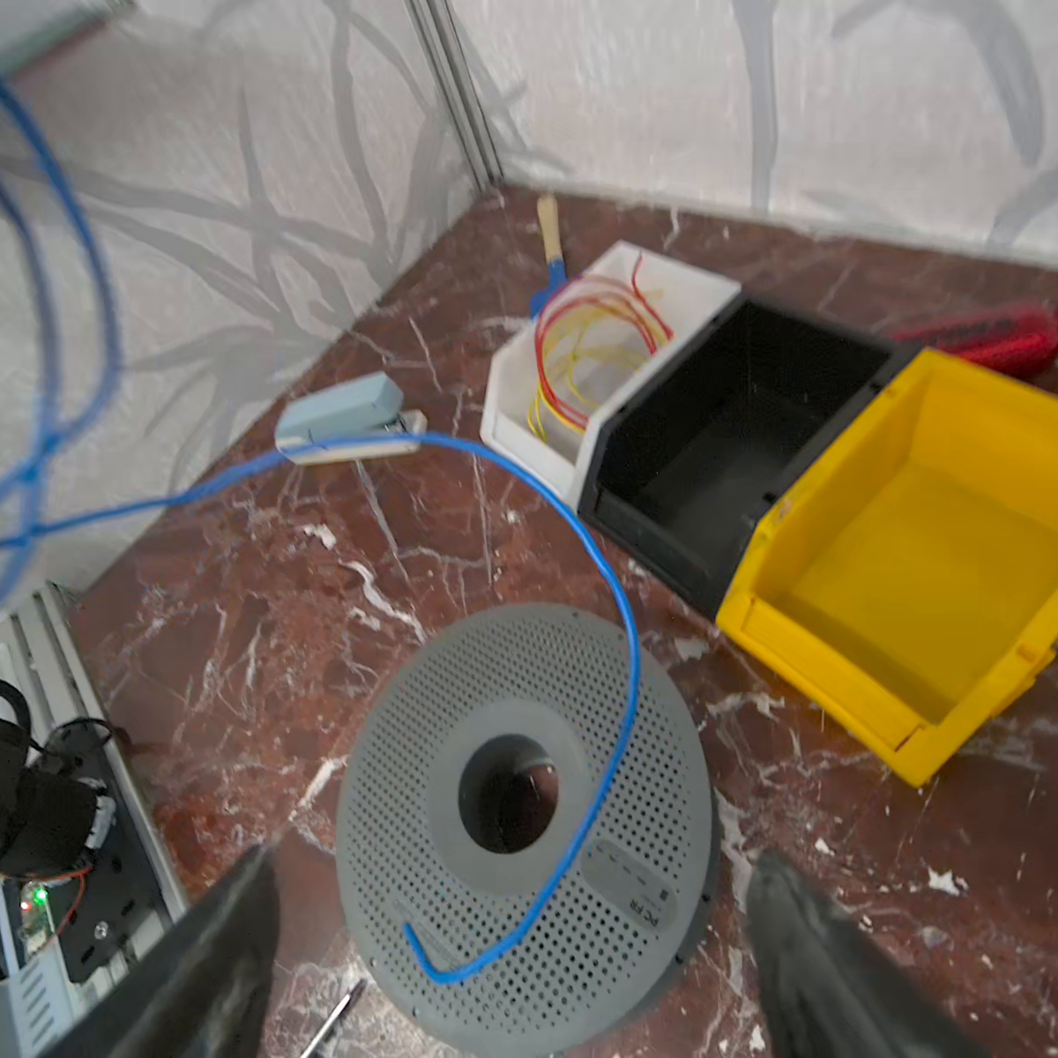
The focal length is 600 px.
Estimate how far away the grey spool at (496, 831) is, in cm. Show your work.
Real span ~ 19.3 cm
Endpoints: (338, 846), (711, 813)
Span in pixels = sqrt((711 - 338)**2 + (846 - 813)**2) = 374 px
Depth = focal length * real span / span in pixels = 600 * 19.3 / 374 = 31.0 cm
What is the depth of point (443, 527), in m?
0.50
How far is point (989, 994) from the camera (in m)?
0.26
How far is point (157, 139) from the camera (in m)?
0.58
